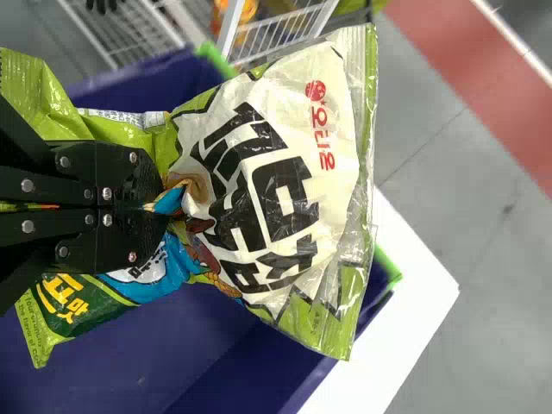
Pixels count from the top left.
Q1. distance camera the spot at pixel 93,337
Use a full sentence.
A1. The spot at pixel 93,337 appears at a camera distance of 36.7 cm.

